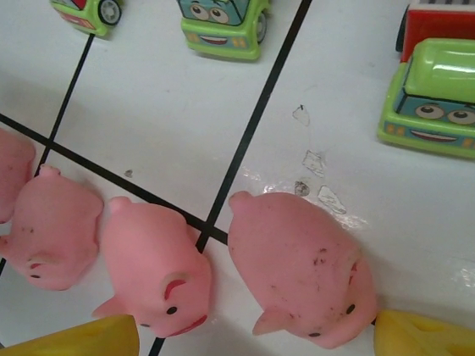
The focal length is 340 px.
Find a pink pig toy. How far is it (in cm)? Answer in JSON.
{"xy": [302, 267], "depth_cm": 8.5}
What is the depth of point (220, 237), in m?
0.12
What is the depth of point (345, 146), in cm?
10.8
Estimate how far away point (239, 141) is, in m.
0.12
